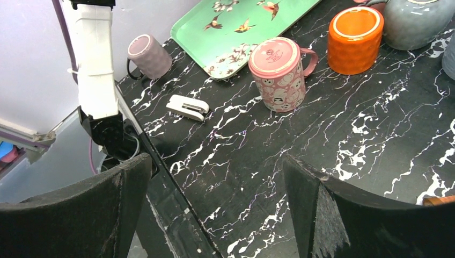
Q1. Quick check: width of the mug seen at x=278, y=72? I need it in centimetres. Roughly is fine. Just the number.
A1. 11

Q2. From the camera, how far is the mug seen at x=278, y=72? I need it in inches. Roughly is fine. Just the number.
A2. 14

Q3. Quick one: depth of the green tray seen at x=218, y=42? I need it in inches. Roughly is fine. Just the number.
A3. 24

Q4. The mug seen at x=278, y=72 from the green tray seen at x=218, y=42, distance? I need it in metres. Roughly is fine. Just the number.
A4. 0.30

